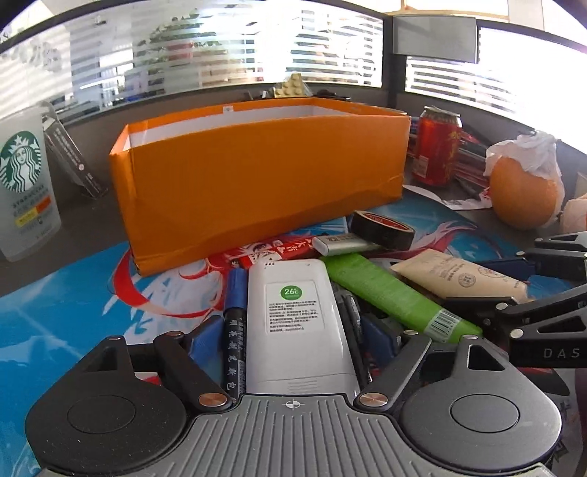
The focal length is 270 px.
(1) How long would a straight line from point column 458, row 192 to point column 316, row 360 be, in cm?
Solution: Going straight from point column 458, row 192 to point column 316, row 360 covers 35.1 cm.
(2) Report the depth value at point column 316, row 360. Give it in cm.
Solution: Point column 316, row 360 lies at roughly 12.4 cm from the camera.
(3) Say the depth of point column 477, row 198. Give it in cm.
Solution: Seen from the camera, point column 477, row 198 lies at a depth of 32.6 cm.
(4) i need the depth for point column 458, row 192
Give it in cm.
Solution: Measured from the camera, point column 458, row 192 is 34.7 cm away.
